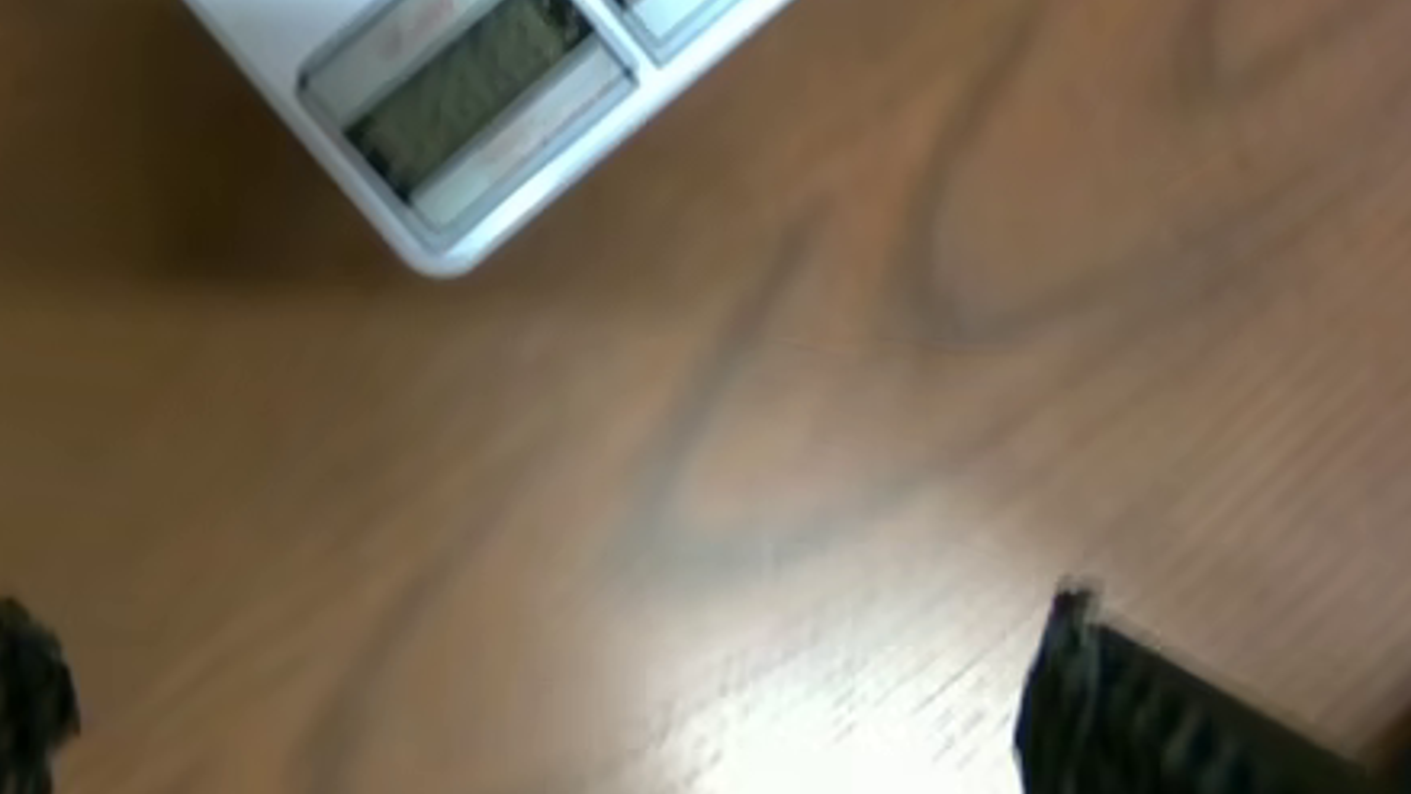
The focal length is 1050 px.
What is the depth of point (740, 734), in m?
0.27
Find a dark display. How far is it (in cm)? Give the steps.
Location: (512, 46)
Opposite edges: (373, 167), (565, 1)
Apparent size = √((565 - 373)² + (167 - 1)²) = 254 px
Physical size ≈ 6.3 cm
Distance from the camera = focal length × physical size / apparent size = 1050 × 6.3 / 254 = 26.0 cm
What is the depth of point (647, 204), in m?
0.28
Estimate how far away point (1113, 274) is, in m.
0.27
